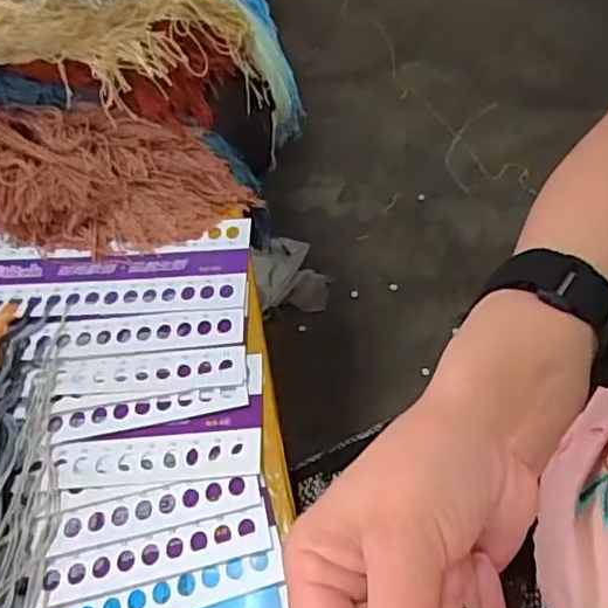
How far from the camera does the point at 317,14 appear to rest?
1425mm

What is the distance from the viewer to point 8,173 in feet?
1.540

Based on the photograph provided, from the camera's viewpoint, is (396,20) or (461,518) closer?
(461,518)

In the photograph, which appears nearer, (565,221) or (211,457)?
(565,221)

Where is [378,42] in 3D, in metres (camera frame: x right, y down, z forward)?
(0.160, -0.545, 1.415)

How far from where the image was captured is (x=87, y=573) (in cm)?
35.5

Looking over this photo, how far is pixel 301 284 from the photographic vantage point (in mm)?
1135

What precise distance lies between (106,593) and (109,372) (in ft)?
0.445

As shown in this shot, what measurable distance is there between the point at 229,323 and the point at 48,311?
12.4 cm

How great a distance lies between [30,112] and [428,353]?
74.6 centimetres

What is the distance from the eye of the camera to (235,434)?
0.395m

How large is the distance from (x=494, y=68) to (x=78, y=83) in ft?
3.631

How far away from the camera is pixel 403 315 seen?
3.652 feet

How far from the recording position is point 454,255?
1.189 meters

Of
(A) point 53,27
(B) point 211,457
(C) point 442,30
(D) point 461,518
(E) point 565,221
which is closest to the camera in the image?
(D) point 461,518

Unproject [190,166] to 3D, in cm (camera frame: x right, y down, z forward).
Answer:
(-8.1, -9.8, 48.8)

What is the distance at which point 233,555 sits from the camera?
35.4 centimetres

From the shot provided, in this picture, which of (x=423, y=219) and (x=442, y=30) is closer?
(x=423, y=219)

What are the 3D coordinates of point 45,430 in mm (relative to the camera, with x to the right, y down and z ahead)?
(-156, 78, 406)

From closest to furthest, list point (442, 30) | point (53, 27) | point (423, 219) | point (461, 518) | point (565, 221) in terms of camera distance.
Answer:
point (461, 518)
point (565, 221)
point (53, 27)
point (423, 219)
point (442, 30)

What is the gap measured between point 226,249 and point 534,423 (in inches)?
11.79

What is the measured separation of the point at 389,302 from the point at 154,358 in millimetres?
741

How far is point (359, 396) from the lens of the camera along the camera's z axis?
1040mm
